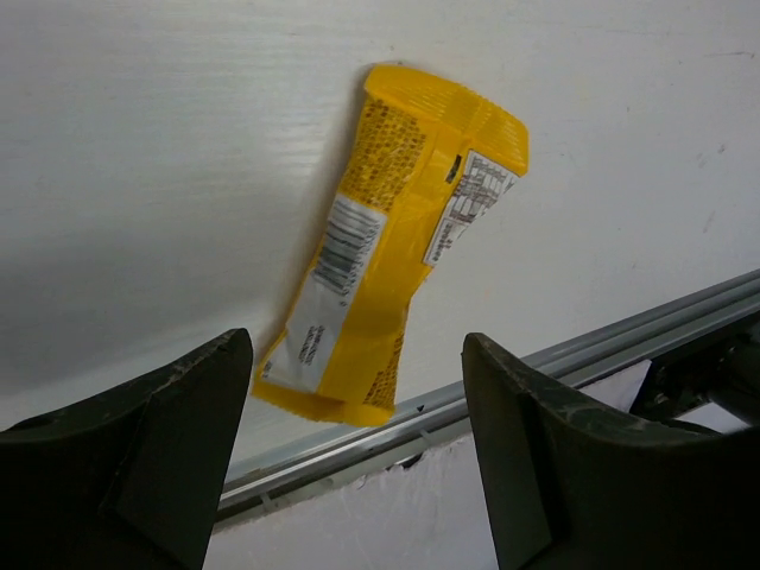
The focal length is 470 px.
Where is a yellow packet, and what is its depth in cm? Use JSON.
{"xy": [439, 153], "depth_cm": 15.2}
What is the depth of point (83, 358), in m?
0.15
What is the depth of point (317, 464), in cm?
23.9
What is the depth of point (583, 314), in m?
0.28
